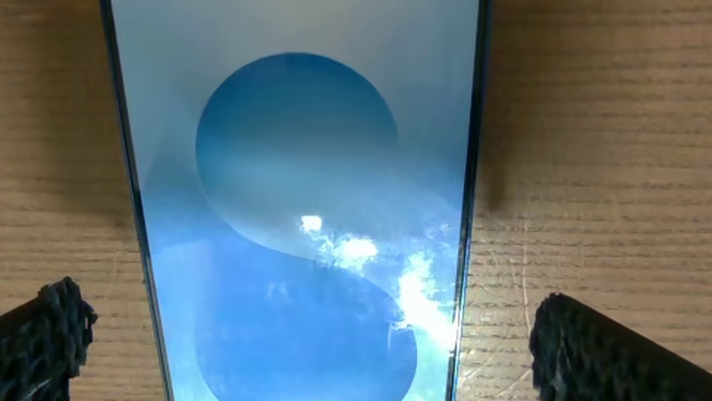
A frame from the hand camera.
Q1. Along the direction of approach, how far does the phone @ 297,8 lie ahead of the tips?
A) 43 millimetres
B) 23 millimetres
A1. B)

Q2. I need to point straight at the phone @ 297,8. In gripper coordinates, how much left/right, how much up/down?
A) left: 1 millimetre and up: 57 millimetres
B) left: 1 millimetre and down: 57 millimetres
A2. A)

